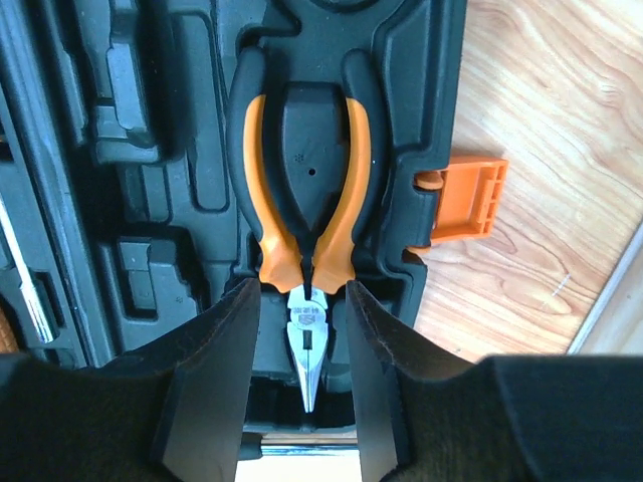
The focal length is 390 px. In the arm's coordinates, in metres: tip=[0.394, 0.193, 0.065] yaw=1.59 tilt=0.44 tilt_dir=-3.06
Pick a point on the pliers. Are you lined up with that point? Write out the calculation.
Pliers: at (306, 328)
Where the gripper would land: (304, 270)
Offset right in the picture ≈ 0.000 m
Offset up in the picture ≈ -0.031 m
Picture right, in the arm's axes = (cos(yaw), sin(yaw)) = (cos(1.59), sin(1.59)) = (-0.019, 1.000)
Picture up, in the arm's axes = (-sin(yaw), cos(yaw)) = (-1.000, -0.019)
Move = offset right × picture right + offset up × picture up = 0.000 × (-0.019, 1.000) + (-0.031) × (-1.000, -0.019) = (0.031, 0.001) m
Target = tip + move = (0.394, 0.193) + (0.031, 0.001) = (0.425, 0.194) m
Distance to move = √(0.031² + 0.001²) = 0.031 m
Lined up (within 0.02 m)? 0.031 ≥ 0.02, so no
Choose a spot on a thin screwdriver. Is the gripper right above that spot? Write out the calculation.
Thin screwdriver: at (45, 331)
Where the gripper would land: (304, 270)
Offset right in the picture ≈ -0.131 m
Offset up in the picture ≈ -0.044 m
Picture right, in the arm's axes = (cos(yaw), sin(yaw)) = (cos(1.59), sin(1.59)) = (-0.019, 1.000)
Picture up, in the arm's axes = (-sin(yaw), cos(yaw)) = (-1.000, -0.019)
Move = offset right × picture right + offset up × picture up = -0.131 × (-0.019, 1.000) + (-0.044) × (-1.000, -0.019) = (0.046, -0.130) m
Target = tip + move = (0.394, 0.193) + (0.046, -0.130) = (0.440, 0.063) m
Distance to move = √(0.046² + (-0.130)²) = 0.138 m
Lined up (within 0.02 m)? 0.138 ≥ 0.02, so no
